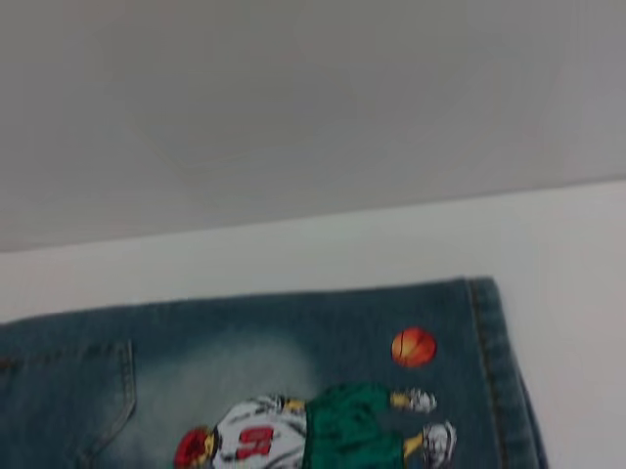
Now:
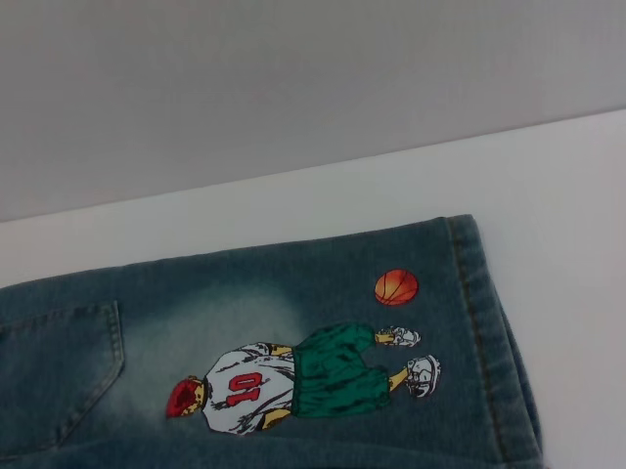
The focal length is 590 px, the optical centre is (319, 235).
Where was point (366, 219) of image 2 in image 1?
[385, 272]
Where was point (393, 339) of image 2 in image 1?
[409, 401]
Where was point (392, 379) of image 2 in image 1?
[407, 445]
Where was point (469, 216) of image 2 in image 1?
[491, 279]
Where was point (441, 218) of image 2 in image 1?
[462, 279]
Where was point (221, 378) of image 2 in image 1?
[232, 429]
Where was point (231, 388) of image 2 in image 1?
[241, 440]
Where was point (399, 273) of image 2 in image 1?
[417, 332]
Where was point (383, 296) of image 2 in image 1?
[400, 355]
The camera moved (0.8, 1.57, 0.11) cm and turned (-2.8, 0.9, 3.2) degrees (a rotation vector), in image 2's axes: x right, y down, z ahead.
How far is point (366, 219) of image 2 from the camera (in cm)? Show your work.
Same point in image 1: (385, 272)
Lens distortion: small
Without the rotation = (385, 272) rotated by (2.8, -0.9, -3.2) degrees = (377, 240)
Parallax in y = 240 − 219 = 21 px
Pixels from centre = 240 − 235 = 5 px
Depth = (focal length × move down − pixels from centre × move ahead) / parallax = (590 × 1.57 − 5 × 0.11) / 21 = (926.3 − 0.55) / 21 = 925.75 / 21 = 44.1 cm
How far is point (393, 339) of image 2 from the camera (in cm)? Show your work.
Same point in image 1: (409, 401)
Lens distortion: small
Without the rotation = (409, 401) rotated by (2.8, -0.9, -3.2) degrees = (407, 365)
Parallax in y = 365 − 339 = 26 px
Pixels from centre = 365 − 235 = 130 px
Depth = (focal length × move down − pixels from centre × move ahead) / parallax = (590 × 1.57 − 130 × 0.11) / 26 = (926.3 − 14.3) / 26 = 912 / 26 = 35.1 cm
